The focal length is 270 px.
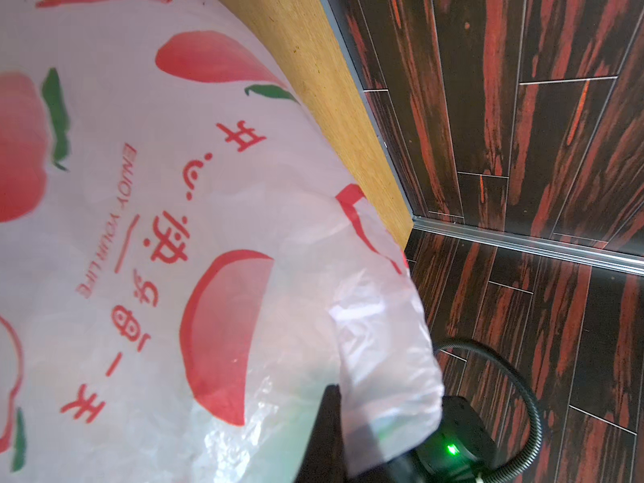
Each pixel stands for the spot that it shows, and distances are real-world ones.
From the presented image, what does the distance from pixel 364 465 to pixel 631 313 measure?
0.900 meters

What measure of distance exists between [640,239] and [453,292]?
16.41 inches

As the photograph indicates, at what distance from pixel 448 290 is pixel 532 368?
0.267m

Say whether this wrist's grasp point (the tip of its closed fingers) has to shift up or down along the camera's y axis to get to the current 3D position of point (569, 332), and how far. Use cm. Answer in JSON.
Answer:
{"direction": "down", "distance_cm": 15.9}

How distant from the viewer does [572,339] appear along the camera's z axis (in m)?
0.618

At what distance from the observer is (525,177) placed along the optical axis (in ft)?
1.778

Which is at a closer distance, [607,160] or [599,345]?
[607,160]

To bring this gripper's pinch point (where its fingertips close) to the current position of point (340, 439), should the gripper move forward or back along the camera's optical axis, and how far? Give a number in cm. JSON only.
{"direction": "back", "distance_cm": 2.2}

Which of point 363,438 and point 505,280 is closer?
point 363,438

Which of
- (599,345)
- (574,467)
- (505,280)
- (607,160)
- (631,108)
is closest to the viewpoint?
(631,108)

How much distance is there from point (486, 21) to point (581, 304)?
2.207 ft

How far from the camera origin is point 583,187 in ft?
1.624

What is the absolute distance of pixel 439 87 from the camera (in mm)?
464

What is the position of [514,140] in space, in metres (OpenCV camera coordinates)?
(0.356, -0.173, 0.477)

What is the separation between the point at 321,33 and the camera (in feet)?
1.385

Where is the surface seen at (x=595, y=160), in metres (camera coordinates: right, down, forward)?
(0.471, -0.130, 0.436)

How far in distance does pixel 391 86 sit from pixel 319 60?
16.1 cm

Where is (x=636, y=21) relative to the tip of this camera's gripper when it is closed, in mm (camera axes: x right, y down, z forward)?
(342, -280, 186)

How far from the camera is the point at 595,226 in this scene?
576 mm

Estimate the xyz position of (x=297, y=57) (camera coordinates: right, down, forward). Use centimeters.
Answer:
(-3.4, -24.7, 39.7)

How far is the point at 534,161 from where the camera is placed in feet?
1.628

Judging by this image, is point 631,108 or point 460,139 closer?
point 631,108

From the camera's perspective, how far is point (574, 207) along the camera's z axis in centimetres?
55.4

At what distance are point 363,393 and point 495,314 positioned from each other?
0.799m

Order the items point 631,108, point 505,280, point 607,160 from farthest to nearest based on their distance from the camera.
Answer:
point 505,280 > point 607,160 > point 631,108

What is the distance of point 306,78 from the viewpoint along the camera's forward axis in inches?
16.42

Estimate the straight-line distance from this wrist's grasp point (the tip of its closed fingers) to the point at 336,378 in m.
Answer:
0.008
